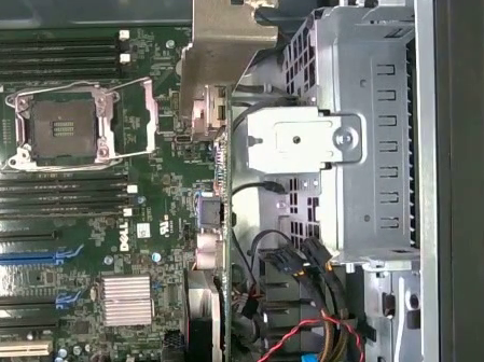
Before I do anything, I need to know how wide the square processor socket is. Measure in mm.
Probably around 56 mm.
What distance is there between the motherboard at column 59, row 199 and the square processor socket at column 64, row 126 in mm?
Straight line: 66 mm.
